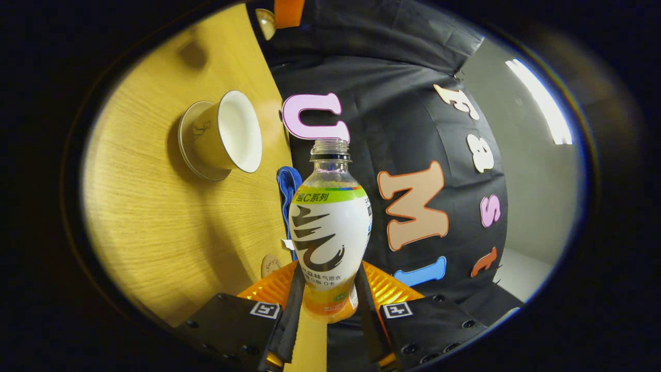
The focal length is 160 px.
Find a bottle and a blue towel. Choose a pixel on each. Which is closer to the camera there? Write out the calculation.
Bottle: at (331, 207), depth ≈ 8.9 cm
Blue towel: at (290, 181), depth ≈ 44.3 cm
Depths: 8.9 < 44.3
Closer to the camera: bottle
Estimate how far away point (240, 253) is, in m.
0.17
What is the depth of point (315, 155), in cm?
10.3
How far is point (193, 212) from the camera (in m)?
0.11
